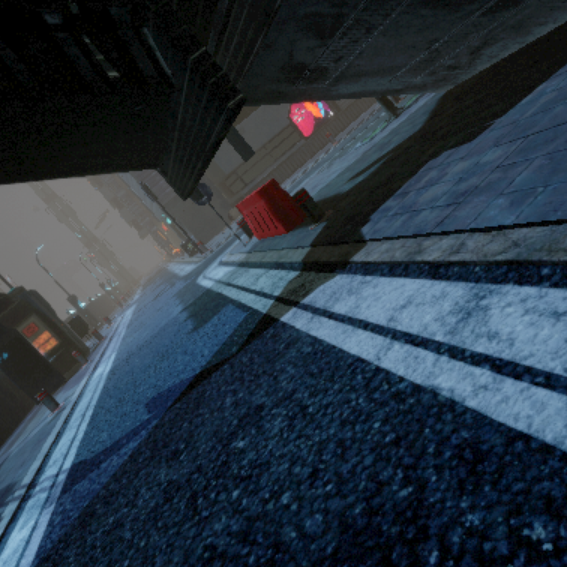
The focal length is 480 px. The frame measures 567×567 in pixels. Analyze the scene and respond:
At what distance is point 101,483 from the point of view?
437cm

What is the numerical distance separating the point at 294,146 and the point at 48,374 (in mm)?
14896

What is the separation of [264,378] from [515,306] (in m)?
1.97

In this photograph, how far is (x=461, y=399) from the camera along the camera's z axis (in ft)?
6.34

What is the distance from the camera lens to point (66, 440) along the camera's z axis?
7.32 metres

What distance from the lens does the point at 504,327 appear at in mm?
2100

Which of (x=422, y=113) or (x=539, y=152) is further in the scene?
(x=422, y=113)

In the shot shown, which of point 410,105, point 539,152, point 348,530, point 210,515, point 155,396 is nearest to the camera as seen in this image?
point 348,530

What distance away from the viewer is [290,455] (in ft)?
8.23

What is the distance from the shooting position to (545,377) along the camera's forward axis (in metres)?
1.72

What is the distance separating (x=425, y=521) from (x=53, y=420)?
410 inches

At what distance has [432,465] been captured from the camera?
176 centimetres

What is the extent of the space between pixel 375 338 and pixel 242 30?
4.72 meters

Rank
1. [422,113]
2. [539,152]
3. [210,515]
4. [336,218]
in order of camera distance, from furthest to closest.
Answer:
[422,113] → [336,218] → [539,152] → [210,515]

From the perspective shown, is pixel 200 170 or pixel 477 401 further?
pixel 200 170

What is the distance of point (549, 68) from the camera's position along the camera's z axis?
16.4ft

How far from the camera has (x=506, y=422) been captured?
5.52ft

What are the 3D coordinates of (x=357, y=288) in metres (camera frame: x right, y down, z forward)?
(0.59, 0.03, 3.83)

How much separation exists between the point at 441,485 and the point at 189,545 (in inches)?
57.0

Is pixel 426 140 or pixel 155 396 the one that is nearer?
pixel 155 396

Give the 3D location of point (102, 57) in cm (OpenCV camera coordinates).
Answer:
(-145, -182, 377)

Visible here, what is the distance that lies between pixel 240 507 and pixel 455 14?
19.6ft

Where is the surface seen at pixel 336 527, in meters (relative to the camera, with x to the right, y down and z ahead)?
(0.20, 0.91, 1.86)
